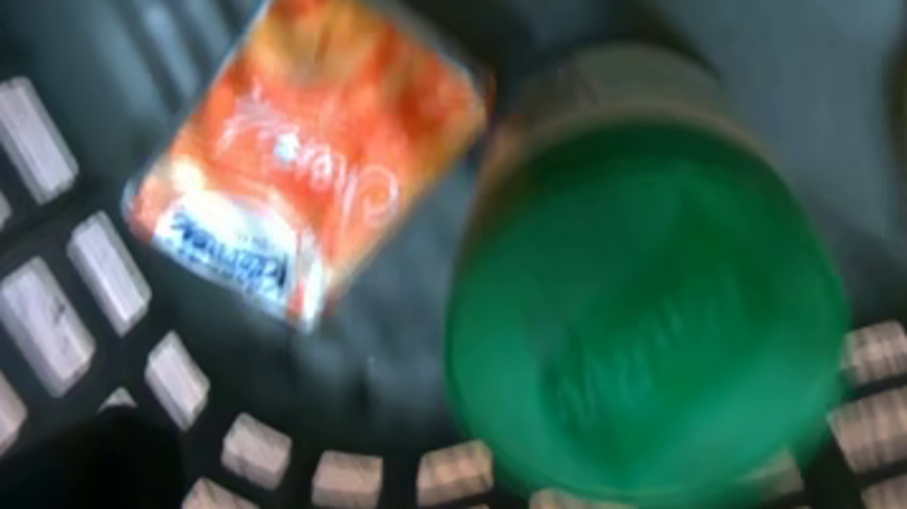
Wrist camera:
Could you tell me the width of the packet at (x=335, y=122) (meters)? No need to be exact.
0.05 metres

Along its longest axis, how long is the packet at (x=335, y=122) (meters)? No need to be exact.
0.08 metres

